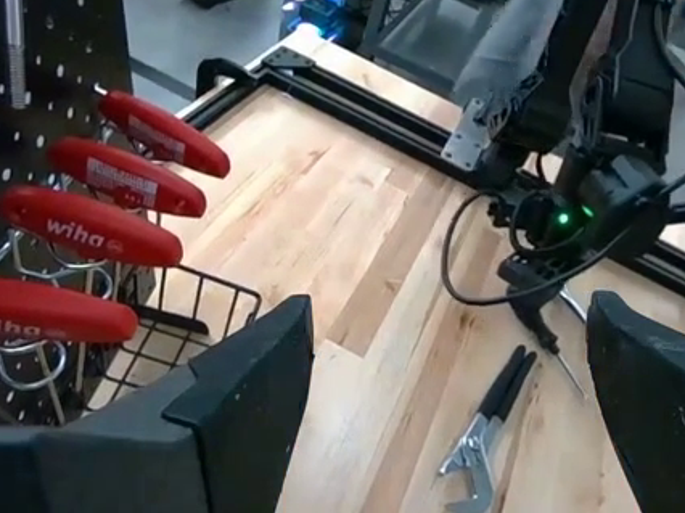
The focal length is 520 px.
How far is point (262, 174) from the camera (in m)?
0.648
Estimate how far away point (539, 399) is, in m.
0.553
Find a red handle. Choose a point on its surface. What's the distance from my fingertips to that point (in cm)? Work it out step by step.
Where the fingertips would meet: pixel (453, 322), depth ≈ 11.0 cm
Red handle: pixel (71, 219), depth ≈ 22.5 cm
Ahead = object depth − fingertip depth = 22.5 − 11.0 = 11.5 cm
Right of the fingertips ≈ -15.5 cm
Down from the fingertips ≈ -2.4 cm
Distance = √(ahead² + right² + down²) = √(11.5² + (-15.5)² + (-2.4)²) = 19.4 cm
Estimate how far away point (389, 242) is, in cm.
63.9
